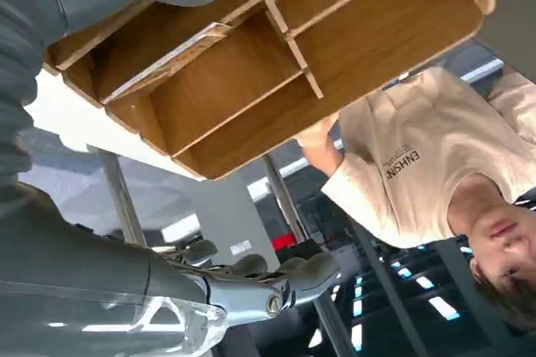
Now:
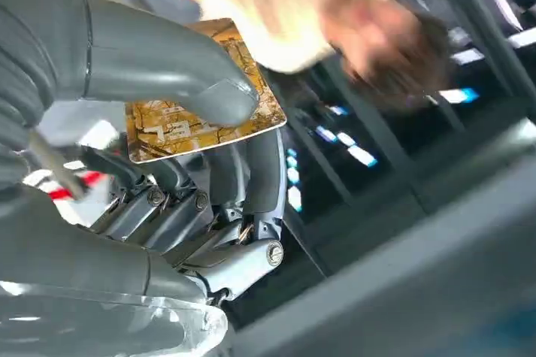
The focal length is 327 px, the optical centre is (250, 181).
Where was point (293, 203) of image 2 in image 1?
[354, 340]
